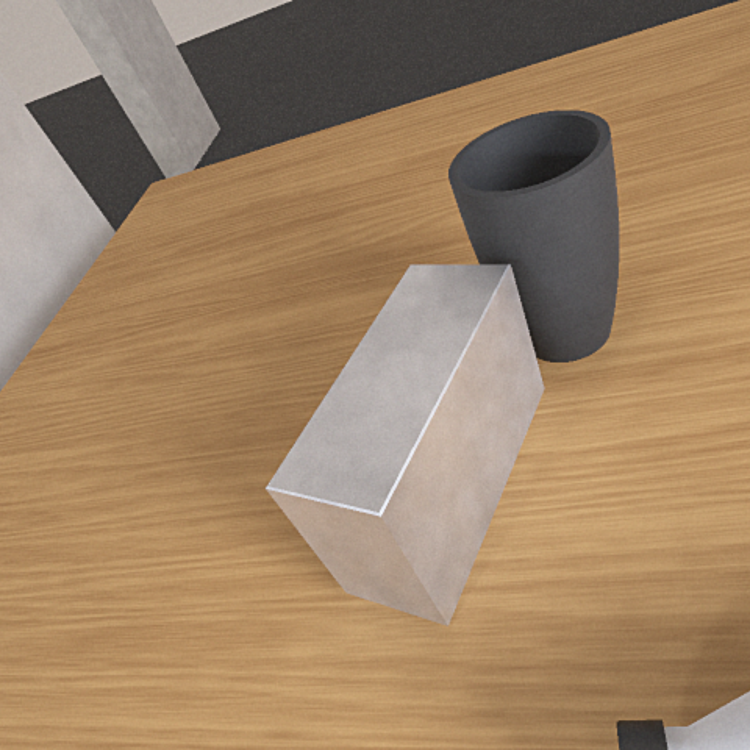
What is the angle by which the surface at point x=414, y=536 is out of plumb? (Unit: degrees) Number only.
0

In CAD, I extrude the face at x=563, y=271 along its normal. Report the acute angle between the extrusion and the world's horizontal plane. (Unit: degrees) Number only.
4

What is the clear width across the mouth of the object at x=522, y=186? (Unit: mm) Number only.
65

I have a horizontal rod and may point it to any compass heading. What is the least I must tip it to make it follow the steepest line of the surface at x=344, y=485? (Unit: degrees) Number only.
0

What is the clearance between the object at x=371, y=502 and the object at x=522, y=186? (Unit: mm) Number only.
8

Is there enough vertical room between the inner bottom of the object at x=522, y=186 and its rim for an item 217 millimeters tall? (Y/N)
N

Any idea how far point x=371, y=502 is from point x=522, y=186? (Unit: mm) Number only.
204

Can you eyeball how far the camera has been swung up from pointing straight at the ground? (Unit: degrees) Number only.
51

